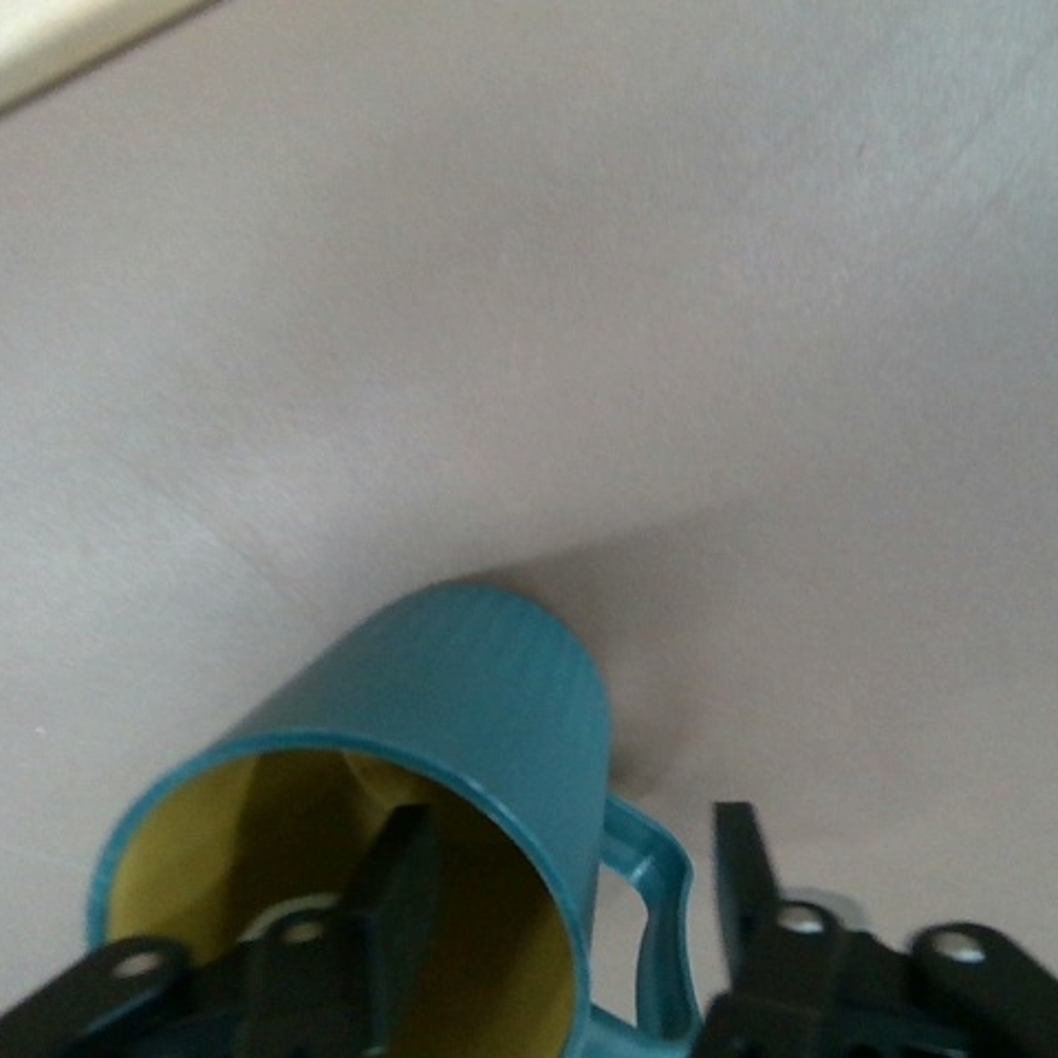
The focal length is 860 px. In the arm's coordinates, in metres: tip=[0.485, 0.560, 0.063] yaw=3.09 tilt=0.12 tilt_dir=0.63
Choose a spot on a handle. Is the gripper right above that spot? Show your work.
Handle: pixel (657, 915)
Where the gripper would land: (604, 726)
Gap right in the picture ≈ 0.016 m
Gap up in the picture ≈ -0.030 m
Picture right, in the arm's axes = (cos(yaw), sin(yaw)) = (cos(3.09), sin(3.09)) = (-0.999, 0.052)
Picture up, in the arm's axes = (-sin(yaw), cos(yaw)) = (-0.052, -0.999)
Move = gap right × picture right + gap up × picture up = 0.016 × (-0.999, 0.052) + (-0.030) × (-0.052, -0.999) = (-0.014, 0.031) m
Target = tip + move = (0.485, 0.560) + (-0.014, 0.031) = (0.471, 0.591) m
Length of the move = √((-0.014)² + 0.031²) = 0.034 m
Lined up (within 0.02 m)? 0.034 ≥ 0.02, so no
